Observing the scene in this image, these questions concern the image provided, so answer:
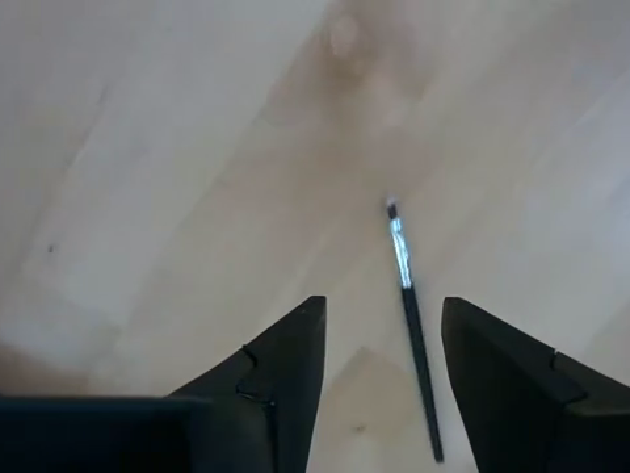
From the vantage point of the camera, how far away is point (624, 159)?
17.0 centimetres

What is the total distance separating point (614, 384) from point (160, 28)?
164 millimetres

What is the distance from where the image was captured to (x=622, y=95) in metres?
0.161

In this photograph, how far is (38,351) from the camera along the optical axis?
19.1 cm

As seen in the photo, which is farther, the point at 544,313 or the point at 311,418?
the point at 544,313

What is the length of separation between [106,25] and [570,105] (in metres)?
0.175

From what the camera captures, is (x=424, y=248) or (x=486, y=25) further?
(x=424, y=248)

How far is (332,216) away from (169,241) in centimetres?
6.7

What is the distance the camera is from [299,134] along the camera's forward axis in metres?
0.164

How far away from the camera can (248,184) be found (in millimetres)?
170

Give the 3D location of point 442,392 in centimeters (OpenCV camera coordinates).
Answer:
(6.3, 7.7, 20.5)

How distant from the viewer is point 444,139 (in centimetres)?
16.6

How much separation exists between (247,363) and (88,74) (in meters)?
0.135

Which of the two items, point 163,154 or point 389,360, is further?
point 389,360

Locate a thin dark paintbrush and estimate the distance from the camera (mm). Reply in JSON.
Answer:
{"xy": [412, 315], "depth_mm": 189}

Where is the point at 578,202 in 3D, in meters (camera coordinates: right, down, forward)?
(0.114, -0.014, 0.176)

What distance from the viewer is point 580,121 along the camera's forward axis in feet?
0.539

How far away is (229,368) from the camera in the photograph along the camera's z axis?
0.224ft
